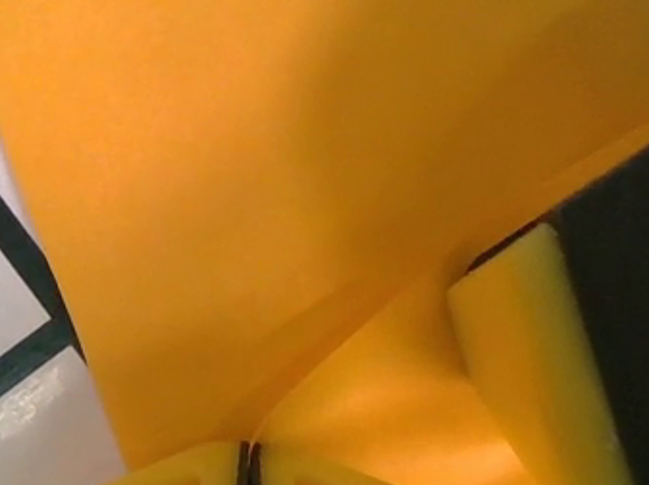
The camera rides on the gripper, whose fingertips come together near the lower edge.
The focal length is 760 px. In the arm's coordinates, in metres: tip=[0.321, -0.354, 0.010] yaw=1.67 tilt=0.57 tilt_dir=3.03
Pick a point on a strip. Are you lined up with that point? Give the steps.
Strip: pixel (47, 341)
Going straight down, the gripper lands at: (248, 476)
Error right in the image ~ -0.024 m
Error up in the image ~ 0.018 m
Image right, in the arm's axes = (cos(yaw), sin(yaw)) = (cos(1.67), sin(1.67)) = (-0.099, 0.995)
Image up, in the arm's axes = (-sin(yaw), cos(yaw)) = (-0.995, -0.099)
Move = error right * image right + error up * image up = -0.024 * (-0.099, 0.995) + 0.018 * (-0.995, -0.099) = (-0.016, -0.026) m
New position = tip + move = (0.321, -0.354) + (-0.016, -0.026) = (0.305, -0.380) m
Length of the move = sqrt((-0.016)**2 + (-0.026)**2) = 0.031 m
Lined up (within 0.02 m)? 0.031 >= 0.02, so no
